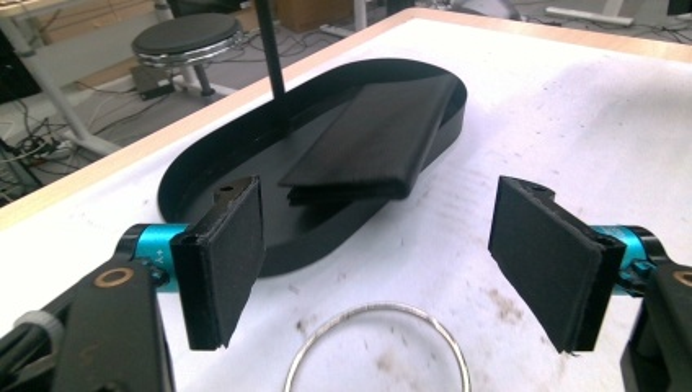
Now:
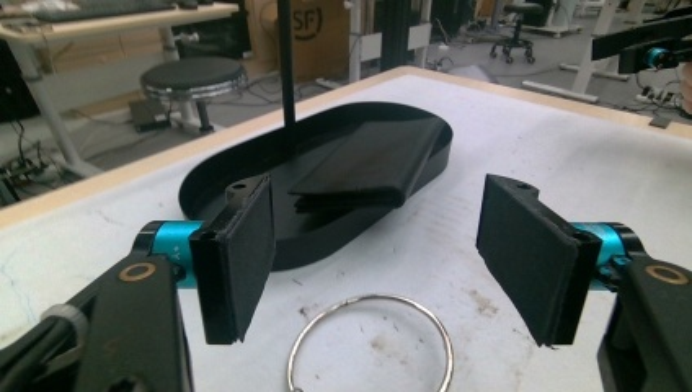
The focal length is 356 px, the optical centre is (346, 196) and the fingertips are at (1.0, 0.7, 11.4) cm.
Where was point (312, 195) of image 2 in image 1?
[305, 187]
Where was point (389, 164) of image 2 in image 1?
[392, 143]
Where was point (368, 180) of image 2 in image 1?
[367, 167]
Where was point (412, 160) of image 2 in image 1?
[418, 137]
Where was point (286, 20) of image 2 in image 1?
out of view
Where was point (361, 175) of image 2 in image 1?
[360, 160]
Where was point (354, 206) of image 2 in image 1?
[353, 198]
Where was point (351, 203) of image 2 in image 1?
[349, 195]
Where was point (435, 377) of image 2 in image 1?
out of view
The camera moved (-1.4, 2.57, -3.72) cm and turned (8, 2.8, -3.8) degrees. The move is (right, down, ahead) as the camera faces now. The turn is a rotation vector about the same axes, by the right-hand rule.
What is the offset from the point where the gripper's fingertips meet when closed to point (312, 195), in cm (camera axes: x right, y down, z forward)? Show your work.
Match in image 1: (305, 187)
Lens distortion: small
Without the rotation = (305, 187) rotated by (-8, -2.8, 3.8) degrees = (286, 234)
Disparity in y = 234 - 195 = 39 px
Pixels from centre = 234 - 196 = 38 px
Depth = (focal length * move down - pixels from centre * move ahead) / disparity = (356 * 2.57 - 38 * (-3.72)) / 39 = (914.92 - (-141.36)) / 39 = 1056.28 / 39 = 27.1 cm
Right of the camera = (x - centre x) * depth / focal length = (312 - 346) * 27.1 / 356 = -2.6 cm
Down from the camera = (y - centre y) * depth / focal length = (195 - 196) * 27.1 / 356 = -0.1 cm
From the fingertips = (right, down, depth) - fingertips = (-2.6, -0.1, 27.1) - (1.0, 0.7, 11.4) = (-3.6, -0.8, 15.7) cm
If I closed now, would that point be between the fingertips? no
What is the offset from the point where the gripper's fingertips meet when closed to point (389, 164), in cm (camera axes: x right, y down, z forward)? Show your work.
Match in image 1: (392, 143)
Lens distortion: small
Without the rotation = (392, 143) rotated by (-8, -2.8, 3.8) degrees = (376, 196)
Disparity in y = 196 - 164 = 32 px
Pixels from centre = 196 - 196 = 0 px
Depth = (focal length * move down - pixels from centre * move ahead) / disparity = (356 * 2.57 - 0 * (-3.72)) / 32 = (914.92 - 0) / 32 = 914.92 / 32 = 28.6 cm
Right of the camera = (x - centre x) * depth / focal length = (389 - 346) * 28.6 / 356 = 3.5 cm
Down from the camera = (y - centre y) * depth / focal length = (164 - 196) * 28.6 / 356 = -2.6 cm
From the fingertips = (right, down, depth) - fingertips = (3.5, -2.6, 28.6) - (1.0, 0.7, 11.4) = (2.5, -3.3, 17.2) cm
If I closed now, would that point be between the fingertips? no
